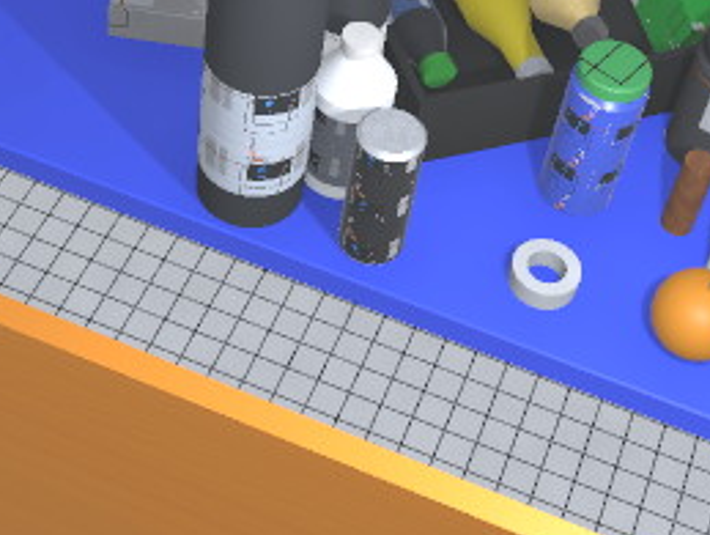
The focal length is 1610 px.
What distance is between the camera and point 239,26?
1116 mm

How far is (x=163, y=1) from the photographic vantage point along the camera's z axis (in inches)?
54.39

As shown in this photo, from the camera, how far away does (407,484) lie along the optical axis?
966 mm

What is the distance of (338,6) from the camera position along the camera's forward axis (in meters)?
1.26

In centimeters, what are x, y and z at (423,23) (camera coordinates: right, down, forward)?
(5.9, -21.1, 138.3)

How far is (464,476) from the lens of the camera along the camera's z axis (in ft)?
7.29

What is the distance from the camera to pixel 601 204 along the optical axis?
132.7cm

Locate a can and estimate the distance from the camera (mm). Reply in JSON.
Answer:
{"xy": [382, 185], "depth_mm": 1199}

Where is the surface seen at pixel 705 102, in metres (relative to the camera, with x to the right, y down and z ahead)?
(0.287, -0.135, 1.313)

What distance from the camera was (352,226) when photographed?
1251 millimetres

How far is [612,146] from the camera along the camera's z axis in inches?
49.71

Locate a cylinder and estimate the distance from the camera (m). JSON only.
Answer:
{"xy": [689, 193], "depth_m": 1.294}
